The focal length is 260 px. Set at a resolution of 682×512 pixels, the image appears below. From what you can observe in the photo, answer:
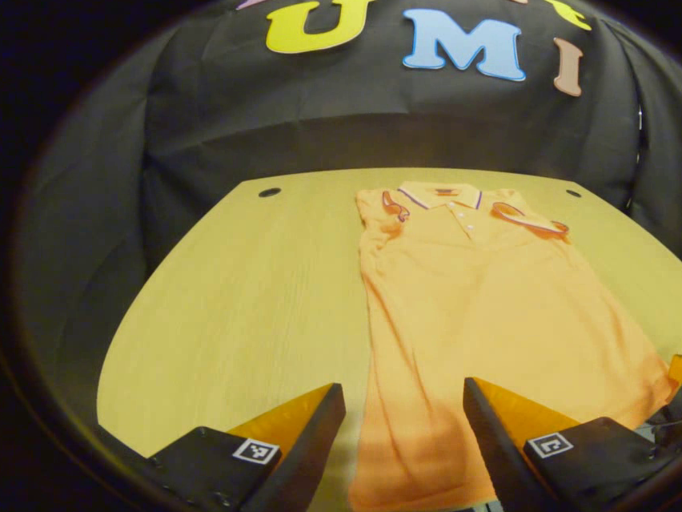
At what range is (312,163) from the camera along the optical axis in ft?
2.400

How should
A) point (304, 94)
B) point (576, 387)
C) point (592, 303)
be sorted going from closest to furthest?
point (576, 387), point (592, 303), point (304, 94)

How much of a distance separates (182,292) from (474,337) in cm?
40.2

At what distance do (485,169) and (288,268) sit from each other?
2.260ft

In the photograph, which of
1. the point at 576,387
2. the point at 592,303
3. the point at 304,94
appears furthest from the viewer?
the point at 304,94

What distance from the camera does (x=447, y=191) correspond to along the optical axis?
0.502 m

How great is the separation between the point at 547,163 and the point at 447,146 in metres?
0.383

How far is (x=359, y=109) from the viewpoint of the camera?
1.990ft

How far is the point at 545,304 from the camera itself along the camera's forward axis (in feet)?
0.737

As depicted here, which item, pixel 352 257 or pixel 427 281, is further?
pixel 352 257

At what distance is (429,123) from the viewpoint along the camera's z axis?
60.4cm

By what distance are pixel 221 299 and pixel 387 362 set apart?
236mm

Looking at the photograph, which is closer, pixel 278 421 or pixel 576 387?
pixel 278 421

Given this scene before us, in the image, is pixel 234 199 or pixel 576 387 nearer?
pixel 576 387

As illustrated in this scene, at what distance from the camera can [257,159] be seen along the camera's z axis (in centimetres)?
73.4

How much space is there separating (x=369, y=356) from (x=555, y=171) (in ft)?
3.012

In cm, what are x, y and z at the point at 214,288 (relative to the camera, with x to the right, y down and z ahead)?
(-18.6, 4.9, 33.9)

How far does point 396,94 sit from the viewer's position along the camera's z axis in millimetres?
564

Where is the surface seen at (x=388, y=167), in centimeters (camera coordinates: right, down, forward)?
(12.9, -30.1, 70.8)

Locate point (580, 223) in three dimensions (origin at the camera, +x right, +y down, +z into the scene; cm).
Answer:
(51.0, -9.4, 37.1)

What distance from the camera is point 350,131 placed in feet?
2.133

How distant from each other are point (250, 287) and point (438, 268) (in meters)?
0.249

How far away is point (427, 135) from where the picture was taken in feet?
2.060
